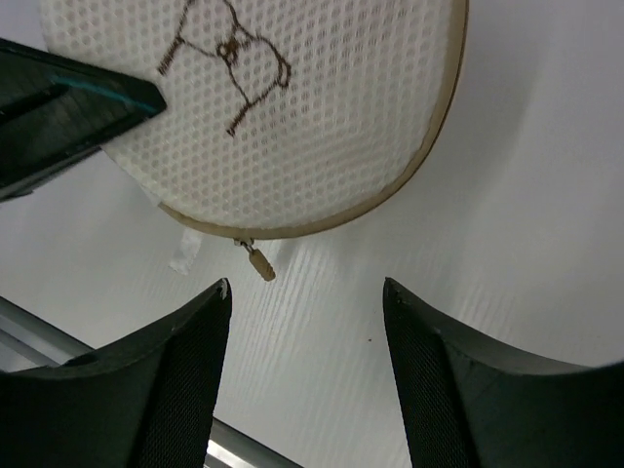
The horizontal offset in the image from the tool tip to the drawing is 1.0 inches left.
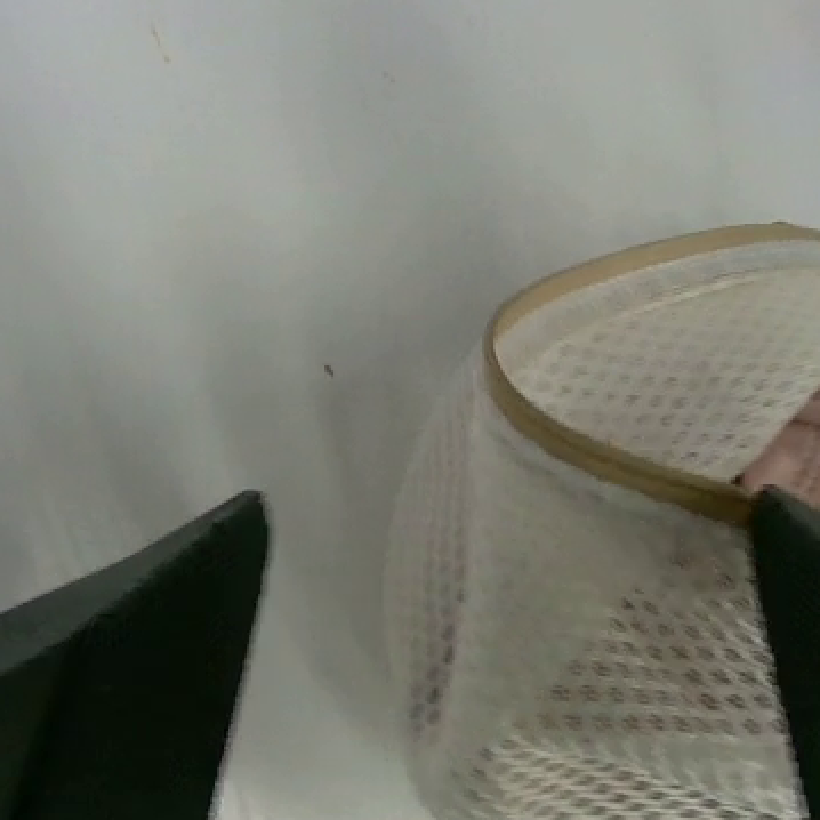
The horizontal offset in the image from the tool tip to the laundry bag @ <597, 729> is 0.6 inches right.
